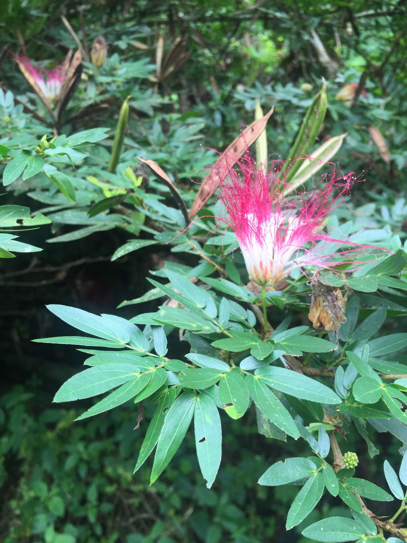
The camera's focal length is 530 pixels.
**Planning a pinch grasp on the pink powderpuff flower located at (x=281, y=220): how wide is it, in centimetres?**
approximately 8.7 centimetres

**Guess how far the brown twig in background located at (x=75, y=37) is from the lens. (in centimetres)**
approximately 52.3 centimetres

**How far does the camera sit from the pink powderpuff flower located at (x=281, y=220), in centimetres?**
approximately 34.2 centimetres

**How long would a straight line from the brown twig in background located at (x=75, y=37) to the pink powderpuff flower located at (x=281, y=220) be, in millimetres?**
approximately 319 millimetres

